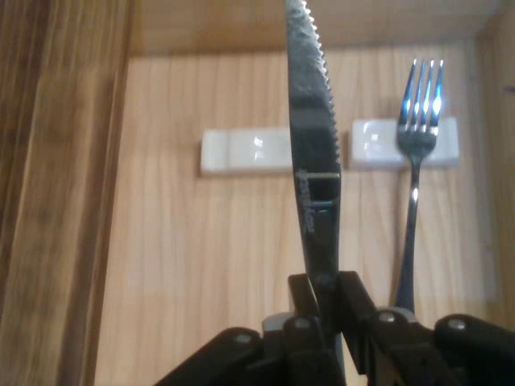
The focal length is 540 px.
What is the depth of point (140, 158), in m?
0.429
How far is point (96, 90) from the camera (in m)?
0.327
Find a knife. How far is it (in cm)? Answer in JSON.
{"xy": [313, 123], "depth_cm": 16.1}
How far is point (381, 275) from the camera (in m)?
0.381
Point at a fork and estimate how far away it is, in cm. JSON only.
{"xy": [416, 125], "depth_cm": 38.4}
